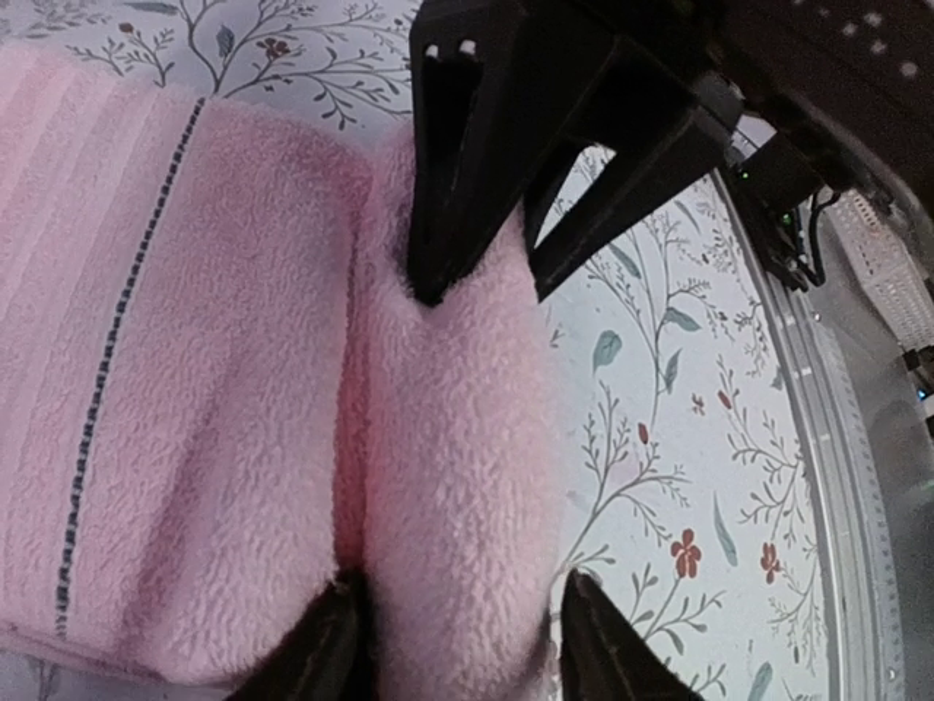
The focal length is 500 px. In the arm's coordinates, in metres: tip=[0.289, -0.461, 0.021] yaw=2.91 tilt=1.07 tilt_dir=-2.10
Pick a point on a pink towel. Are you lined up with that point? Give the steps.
Pink towel: at (193, 298)
Going straight down, the gripper lands at: (464, 595)
Error right in the picture ≈ -0.066 m
Error up in the picture ≈ 0.056 m
Picture right, in the arm's axes = (cos(yaw), sin(yaw)) = (cos(2.91), sin(2.91)) = (-0.973, 0.230)
Picture up, in the arm's axes = (-sin(yaw), cos(yaw)) = (-0.230, -0.973)
Move = error right × picture right + error up × picture up = -0.066 × (-0.973, 0.230) + 0.056 × (-0.230, -0.973) = (0.051, -0.070) m
New position = tip + move = (0.289, -0.461) + (0.051, -0.070) = (0.340, -0.531) m
Distance to move = √(0.051² + (-0.070)²) = 0.087 m
Lined up (within 0.02 m)? 0.087 ≥ 0.02, so no
